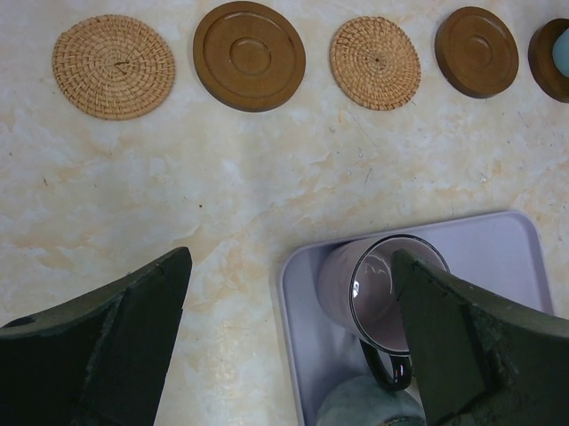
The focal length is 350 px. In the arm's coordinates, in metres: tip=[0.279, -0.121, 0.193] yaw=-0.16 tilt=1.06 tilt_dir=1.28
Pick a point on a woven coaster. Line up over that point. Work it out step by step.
Woven coaster: at (113, 62)
Where the gripper would land: (249, 266)
Offset right in the picture ≈ -0.127 m
Offset up in the picture ≈ 0.177 m
Picture right, in the arm's axes = (cos(yaw), sin(yaw)) = (cos(-0.16), sin(-0.16)) = (0.987, -0.159)
Picture up, in the arm's axes = (-sin(yaw), cos(yaw)) = (0.159, 0.987)
Move = offset right × picture right + offset up × picture up = -0.127 × (0.987, -0.159) + 0.177 × (0.159, 0.987) = (-0.097, 0.195) m
New position = tip + move = (0.279, -0.121) + (-0.097, 0.195) = (0.182, 0.074) m
Distance to move = √((-0.097)² + 0.195²) = 0.218 m
Lined up to begin with (within 0.02 m)? 0.218 ≥ 0.02, so no
